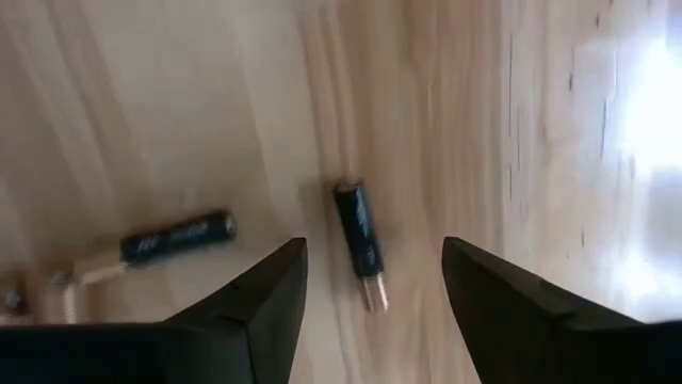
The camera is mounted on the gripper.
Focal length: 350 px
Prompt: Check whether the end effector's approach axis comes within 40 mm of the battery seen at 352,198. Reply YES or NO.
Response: YES.

